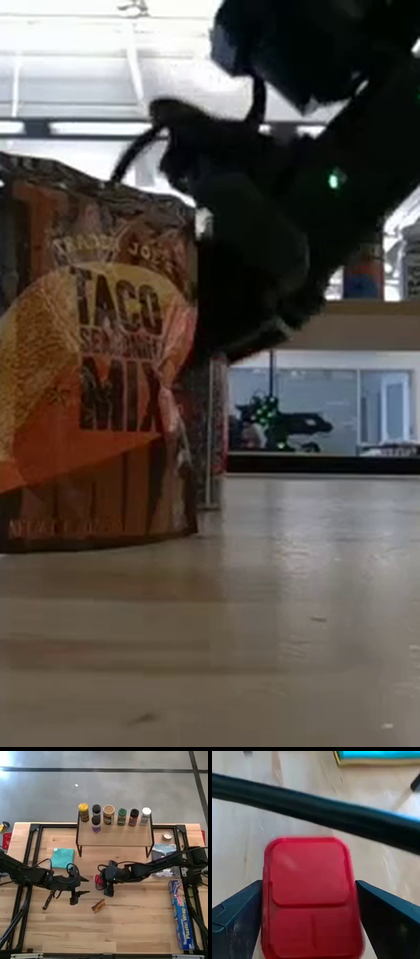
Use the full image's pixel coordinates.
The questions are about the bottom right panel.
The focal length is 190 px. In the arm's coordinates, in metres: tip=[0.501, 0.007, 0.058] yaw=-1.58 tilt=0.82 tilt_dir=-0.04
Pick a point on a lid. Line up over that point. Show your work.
Lid: pixel (272, 896)
Going straight down, the gripper lands at: (310, 887)
Offset right in the image ≈ -0.020 m
Offset up in the image ≈ -0.009 m
Image right, in the arm's axes = (cos(yaw), sin(yaw)) = (cos(-1.58), sin(-1.58)) = (-0.009, -1.000)
Image up, in the arm's axes = (-sin(yaw), cos(yaw)) = (1.000, -0.009)
Move = offset right × image right + offset up × image up = -0.020 × (-0.009, -1.000) + (-0.009) × (1.000, -0.009) = (-0.009, 0.020) m
Goal = tip + move = (0.501, 0.007) + (-0.009, 0.020) = (0.492, 0.027) m
Distance to move = √((-0.009)² + 0.020²) = 0.022 m
Lined up before moving (within 0.02 m)? 0.022 ≥ 0.02, so no
